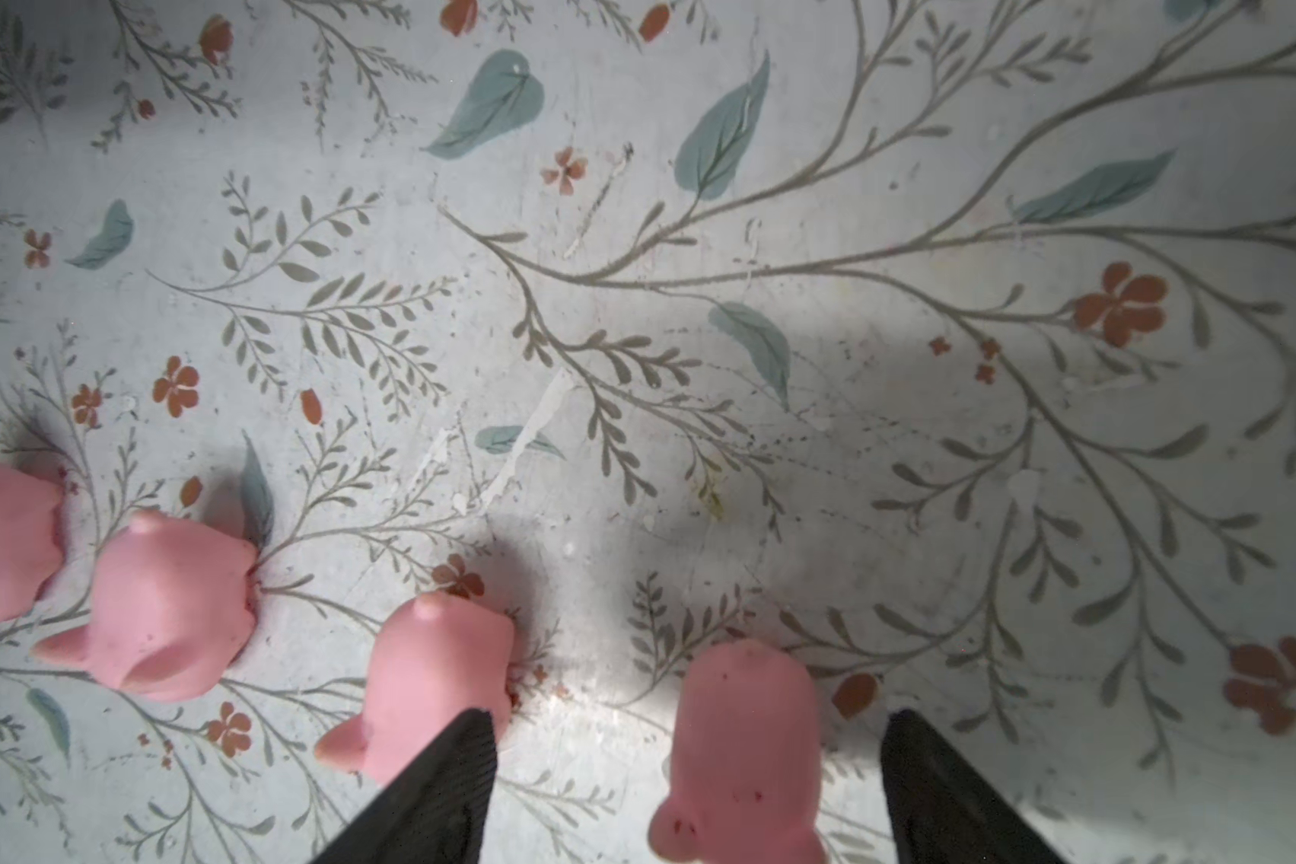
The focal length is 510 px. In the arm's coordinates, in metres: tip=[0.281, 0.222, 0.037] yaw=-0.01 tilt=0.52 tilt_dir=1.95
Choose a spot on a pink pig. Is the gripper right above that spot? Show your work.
Pink pig: at (733, 820)
Where the gripper would land: (690, 722)
Gap right in the picture ≈ 0.009 m
Gap up in the picture ≈ -0.016 m
Picture right, in the arm's axes = (cos(yaw), sin(yaw)) = (cos(-0.01), sin(-0.01)) = (1.000, -0.010)
Picture up, in the arm's axes = (-sin(yaw), cos(yaw)) = (0.010, 1.000)
Move = gap right × picture right + gap up × picture up = 0.009 × (1.000, -0.010) + (-0.016) × (0.010, 1.000) = (0.009, -0.016) m
Target = tip + move = (0.281, 0.222) + (0.009, -0.016) = (0.290, 0.206) m
Length of the move = √(0.009² + (-0.016)²) = 0.018 m
Lined up (within 0.02 m)? 0.018 < 0.02, so yes
